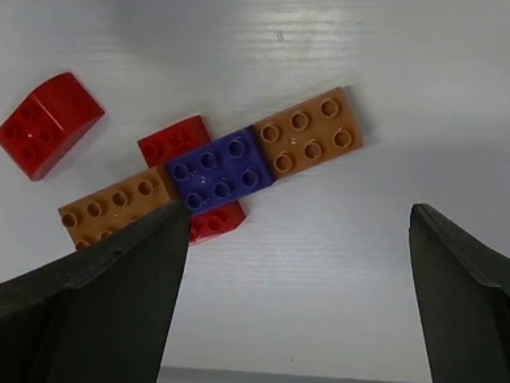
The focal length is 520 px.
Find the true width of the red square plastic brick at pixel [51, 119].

~0.034 meters

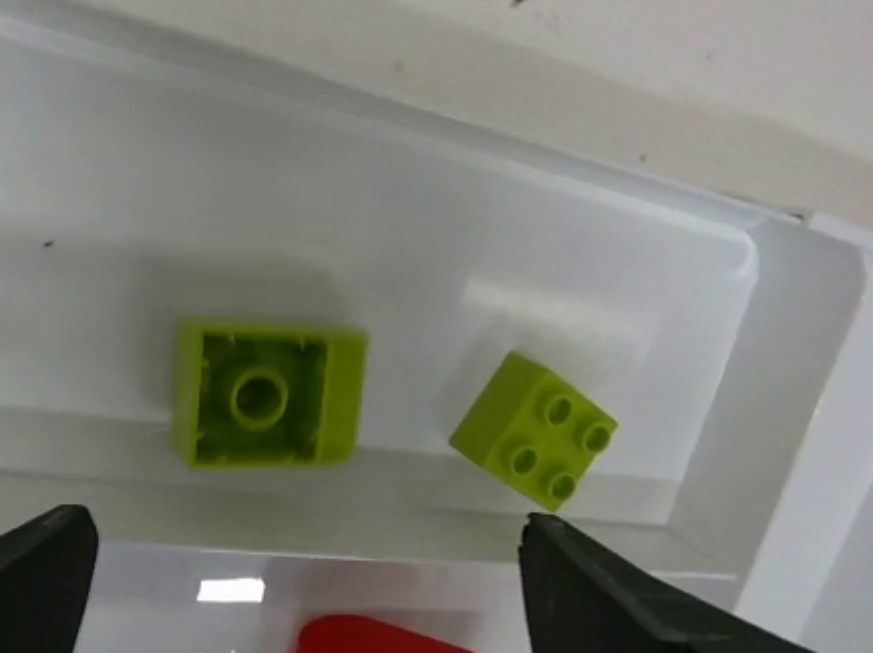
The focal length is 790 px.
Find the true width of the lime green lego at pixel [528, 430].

~0.035 meters

